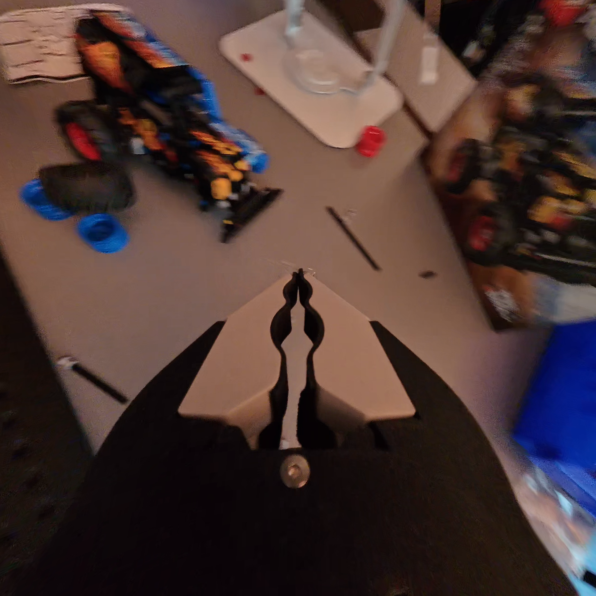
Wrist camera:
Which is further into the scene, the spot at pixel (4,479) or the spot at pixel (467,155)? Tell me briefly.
The spot at pixel (467,155) is the more distant one.
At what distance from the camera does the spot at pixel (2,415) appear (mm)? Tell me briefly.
The depth is 170mm.
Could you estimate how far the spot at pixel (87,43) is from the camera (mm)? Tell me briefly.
Looks like 179mm.
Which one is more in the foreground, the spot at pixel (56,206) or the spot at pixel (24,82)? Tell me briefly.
The spot at pixel (56,206) is nearer.
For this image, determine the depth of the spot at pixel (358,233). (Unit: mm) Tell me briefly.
Maybe 296mm.
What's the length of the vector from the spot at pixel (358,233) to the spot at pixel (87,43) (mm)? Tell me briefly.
273mm or so.
